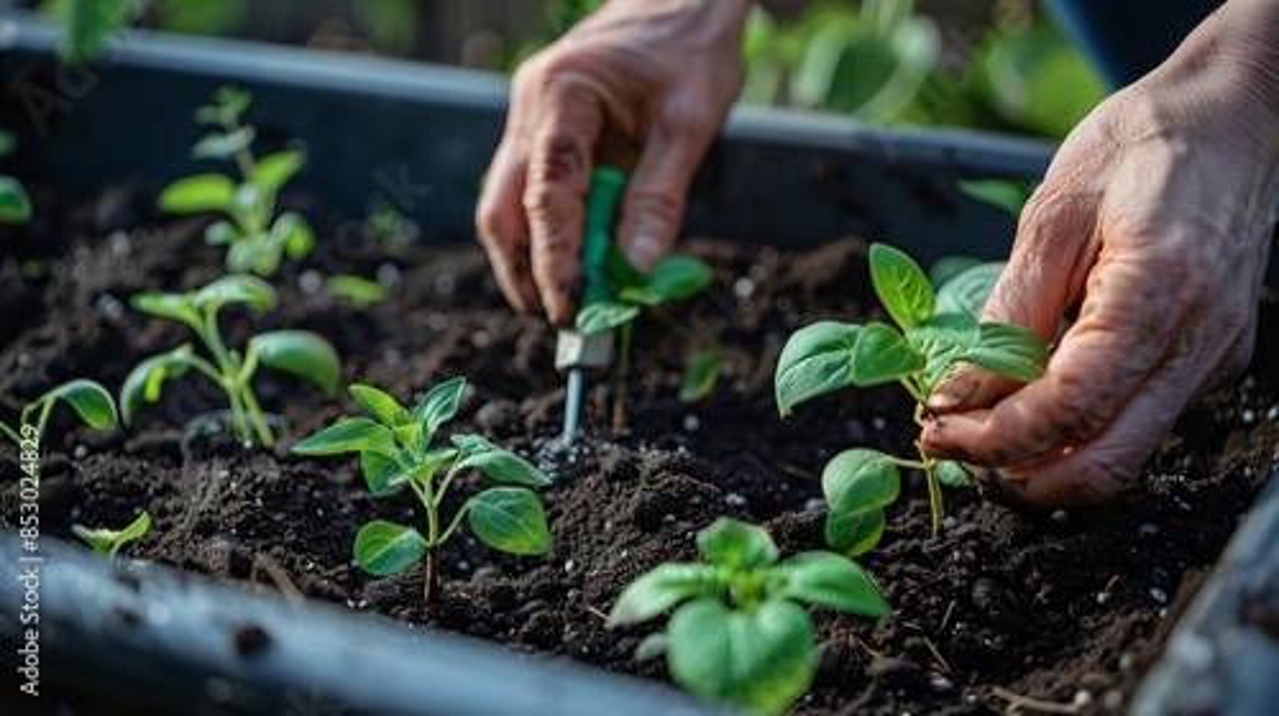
The green leaf near 827,584 vs the green tool handle: is the first one farther from the camera? Yes or no?
no
Work out how far the green handled tool is from the camera's viewpoint. Use cm.
93.4 centimetres
Which one is less deep in the scene, the sprout with two leaves near 906,366 or point 139,231?
the sprout with two leaves near 906,366
closest to cam between point 630,543 and point 822,157?
point 630,543
